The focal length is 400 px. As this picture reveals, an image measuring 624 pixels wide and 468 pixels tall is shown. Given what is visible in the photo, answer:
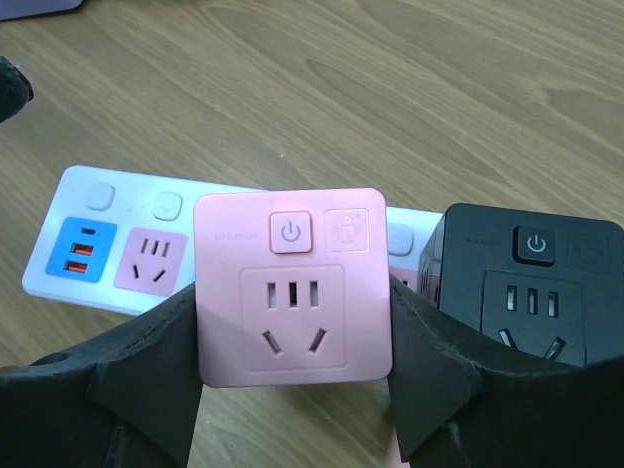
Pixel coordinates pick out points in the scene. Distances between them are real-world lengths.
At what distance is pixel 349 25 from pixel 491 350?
26.6cm

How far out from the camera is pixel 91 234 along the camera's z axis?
21.6cm

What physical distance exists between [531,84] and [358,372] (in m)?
0.229

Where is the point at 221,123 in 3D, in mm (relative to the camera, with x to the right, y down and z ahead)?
(-61, -74, 266)

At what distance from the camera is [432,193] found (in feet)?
0.769

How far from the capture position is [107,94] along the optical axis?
0.933 feet

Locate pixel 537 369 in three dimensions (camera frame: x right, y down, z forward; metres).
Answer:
(0.037, 0.022, 0.064)

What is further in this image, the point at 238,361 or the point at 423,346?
the point at 238,361

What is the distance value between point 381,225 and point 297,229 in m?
0.025

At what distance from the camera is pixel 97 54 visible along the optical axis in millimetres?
298

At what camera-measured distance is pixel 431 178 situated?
0.238 metres

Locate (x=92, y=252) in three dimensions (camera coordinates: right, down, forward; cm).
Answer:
(-11.9, 1.0, 21.2)

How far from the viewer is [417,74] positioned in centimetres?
26.2

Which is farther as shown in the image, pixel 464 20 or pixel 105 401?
pixel 464 20

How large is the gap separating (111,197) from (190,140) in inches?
2.67

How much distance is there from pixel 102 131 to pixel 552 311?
286 millimetres

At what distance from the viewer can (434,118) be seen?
25.0 centimetres

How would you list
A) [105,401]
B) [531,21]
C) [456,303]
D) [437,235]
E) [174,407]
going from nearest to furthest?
[105,401] < [174,407] < [456,303] < [437,235] < [531,21]

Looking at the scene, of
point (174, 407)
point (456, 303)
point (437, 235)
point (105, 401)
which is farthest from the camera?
point (437, 235)

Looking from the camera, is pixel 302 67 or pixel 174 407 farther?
pixel 302 67

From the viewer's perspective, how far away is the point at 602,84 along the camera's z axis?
24.5cm

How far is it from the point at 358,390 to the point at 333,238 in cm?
11.9

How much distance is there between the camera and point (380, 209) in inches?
4.70
